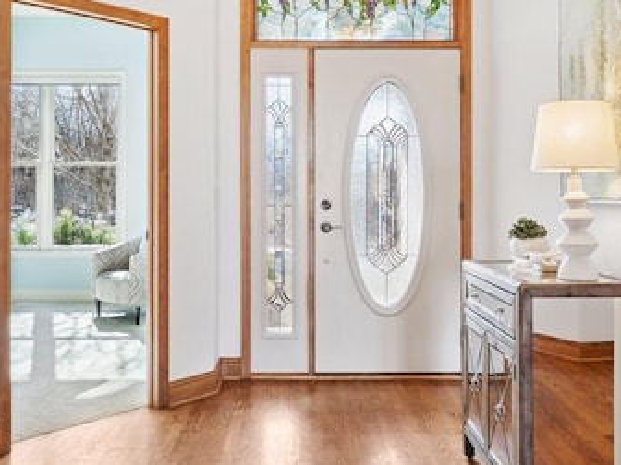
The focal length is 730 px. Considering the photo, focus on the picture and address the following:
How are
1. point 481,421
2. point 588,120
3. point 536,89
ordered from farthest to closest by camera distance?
point 536,89 > point 481,421 > point 588,120

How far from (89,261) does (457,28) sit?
14.7 ft

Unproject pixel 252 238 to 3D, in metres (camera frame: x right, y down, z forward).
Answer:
(-0.37, 0.04, 4.58)

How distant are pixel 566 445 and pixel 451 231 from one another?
1.95 meters

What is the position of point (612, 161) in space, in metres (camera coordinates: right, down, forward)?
(1.00, -0.24, 2.45)

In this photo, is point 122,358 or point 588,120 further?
point 122,358

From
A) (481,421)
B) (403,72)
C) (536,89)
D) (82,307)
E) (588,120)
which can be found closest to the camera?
(588,120)

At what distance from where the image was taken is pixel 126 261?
21.5 feet

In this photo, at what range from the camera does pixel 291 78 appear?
4567mm

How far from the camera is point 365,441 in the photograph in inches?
139

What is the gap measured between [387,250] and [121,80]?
4028mm

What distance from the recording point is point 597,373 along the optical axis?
9.10 feet

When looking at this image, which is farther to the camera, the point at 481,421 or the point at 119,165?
the point at 119,165

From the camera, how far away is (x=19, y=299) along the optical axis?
732cm

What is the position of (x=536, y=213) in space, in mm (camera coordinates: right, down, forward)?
(1127, -99, 3685)

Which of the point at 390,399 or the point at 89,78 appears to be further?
the point at 89,78

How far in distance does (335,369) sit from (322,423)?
0.85 metres

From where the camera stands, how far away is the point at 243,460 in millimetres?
3262

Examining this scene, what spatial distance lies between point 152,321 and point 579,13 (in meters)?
2.62

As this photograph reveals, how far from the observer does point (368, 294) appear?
15.2 ft

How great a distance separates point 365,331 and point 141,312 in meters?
2.71

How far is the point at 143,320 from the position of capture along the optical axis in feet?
21.3

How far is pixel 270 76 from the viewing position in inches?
180
